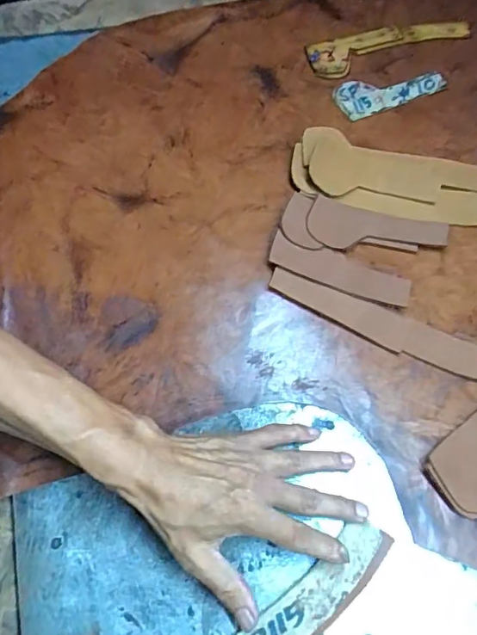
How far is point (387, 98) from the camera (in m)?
0.549
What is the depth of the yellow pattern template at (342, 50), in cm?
58.1
